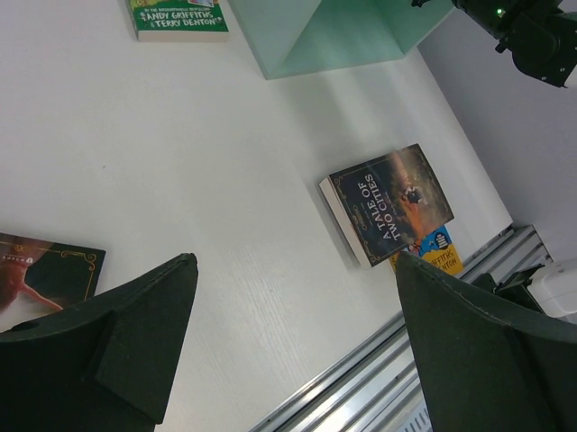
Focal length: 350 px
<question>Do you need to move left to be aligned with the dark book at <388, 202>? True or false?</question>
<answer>False.</answer>
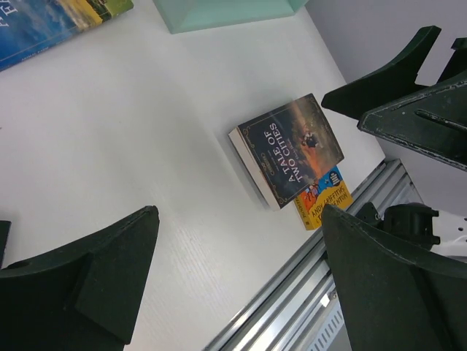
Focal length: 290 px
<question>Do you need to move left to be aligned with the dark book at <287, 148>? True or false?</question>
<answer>False.</answer>
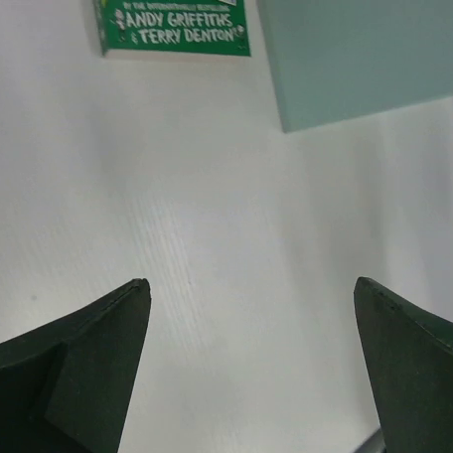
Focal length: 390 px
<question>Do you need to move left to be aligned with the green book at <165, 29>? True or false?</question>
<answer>True.</answer>
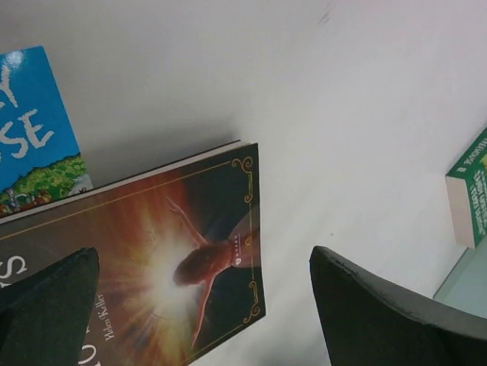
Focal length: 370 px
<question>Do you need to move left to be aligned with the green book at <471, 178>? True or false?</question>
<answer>False.</answer>
